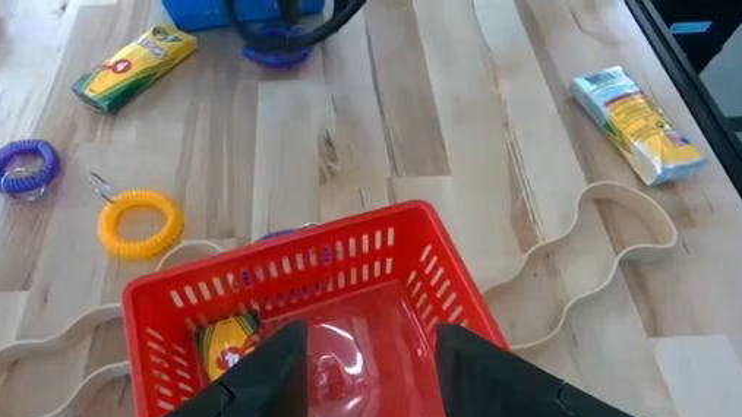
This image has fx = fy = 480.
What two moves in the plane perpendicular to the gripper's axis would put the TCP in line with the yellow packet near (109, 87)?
left by 17.3 cm / up by 6.2 cm
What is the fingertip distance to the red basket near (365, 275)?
15.8 cm
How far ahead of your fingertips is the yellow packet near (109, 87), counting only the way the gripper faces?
27.4 cm
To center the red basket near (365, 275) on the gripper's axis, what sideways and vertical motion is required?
right by 1.0 cm / down by 4.0 cm
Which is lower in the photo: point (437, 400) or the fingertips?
point (437, 400)
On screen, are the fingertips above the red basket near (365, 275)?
no
